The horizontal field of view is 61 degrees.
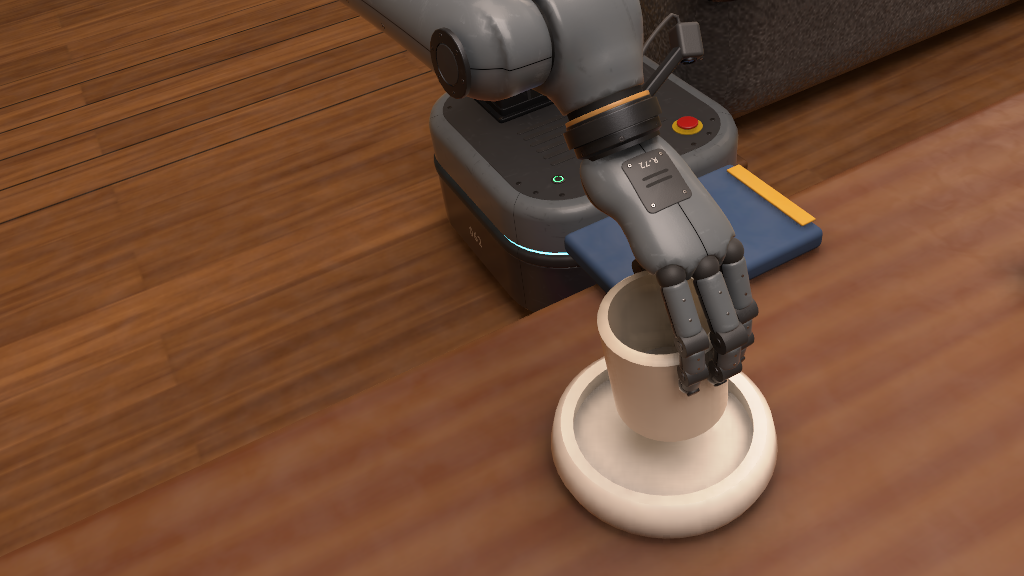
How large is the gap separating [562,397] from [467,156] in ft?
2.414

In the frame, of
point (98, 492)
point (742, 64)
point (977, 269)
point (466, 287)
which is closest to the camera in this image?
point (977, 269)

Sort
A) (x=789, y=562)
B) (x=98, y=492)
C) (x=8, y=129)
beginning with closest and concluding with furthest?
1. (x=789, y=562)
2. (x=98, y=492)
3. (x=8, y=129)

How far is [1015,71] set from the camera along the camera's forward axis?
6.066 feet

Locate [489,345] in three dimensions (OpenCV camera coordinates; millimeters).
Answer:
(-22, 55, 841)

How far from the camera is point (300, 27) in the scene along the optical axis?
241.1 centimetres

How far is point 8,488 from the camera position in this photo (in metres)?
1.322

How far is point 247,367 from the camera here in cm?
145.5

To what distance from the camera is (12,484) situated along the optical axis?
1.327 meters

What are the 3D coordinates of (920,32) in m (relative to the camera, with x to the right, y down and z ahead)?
(0.861, -0.538, 1.849)

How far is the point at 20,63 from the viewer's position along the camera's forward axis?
2.445 m

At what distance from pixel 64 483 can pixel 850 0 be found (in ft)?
5.268

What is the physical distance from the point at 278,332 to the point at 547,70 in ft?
3.526

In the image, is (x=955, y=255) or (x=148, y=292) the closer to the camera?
(x=955, y=255)

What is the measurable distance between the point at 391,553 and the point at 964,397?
1.604 ft

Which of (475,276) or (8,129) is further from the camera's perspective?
(8,129)

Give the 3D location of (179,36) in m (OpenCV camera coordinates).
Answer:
(-0.932, -0.705, 2.458)

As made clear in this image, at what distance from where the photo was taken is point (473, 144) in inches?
55.84

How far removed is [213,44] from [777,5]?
1.529m

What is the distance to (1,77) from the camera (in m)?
2.392

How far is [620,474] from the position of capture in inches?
27.46

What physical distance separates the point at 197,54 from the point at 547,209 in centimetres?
149.7
